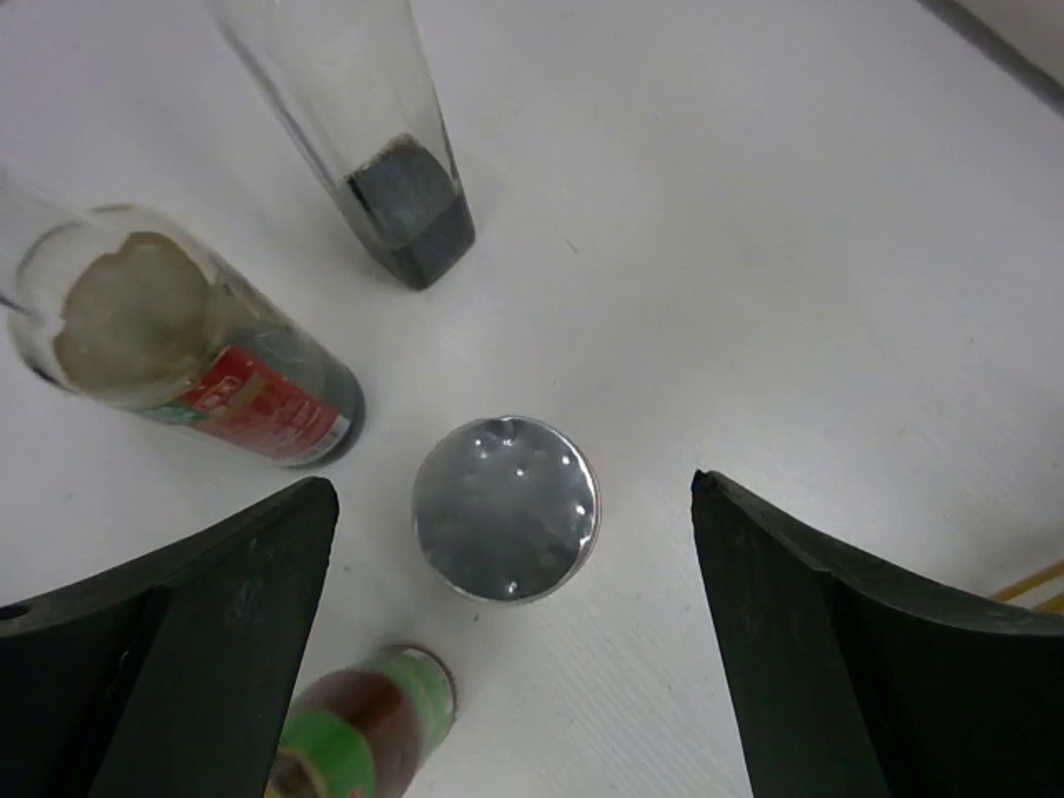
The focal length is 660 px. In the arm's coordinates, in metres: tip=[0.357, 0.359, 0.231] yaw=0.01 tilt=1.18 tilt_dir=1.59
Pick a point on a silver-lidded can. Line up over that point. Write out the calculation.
Silver-lidded can: at (507, 507)
Going straight down, the gripper lands at: (525, 519)
Gap right in the picture ≈ -0.005 m
Gap up in the picture ≈ 0.003 m
Picture right, in the arm's axes = (cos(yaw), sin(yaw)) = (cos(0.01), sin(0.01)) = (1.000, 0.010)
Picture up, in the arm's axes = (-sin(yaw), cos(yaw)) = (-0.010, 1.000)
Move = gap right × picture right + gap up × picture up = -0.005 × (1.000, 0.010) + 0.003 × (-0.010, 1.000) = (-0.005, 0.003) m
Target = tip + move = (0.357, 0.359) + (-0.005, 0.003) = (0.352, 0.362) m
Distance to move = √((-0.005)² + 0.003²) = 0.006 m
Lined up before the move (within 0.02 m)? 0.006 < 0.02, so yes
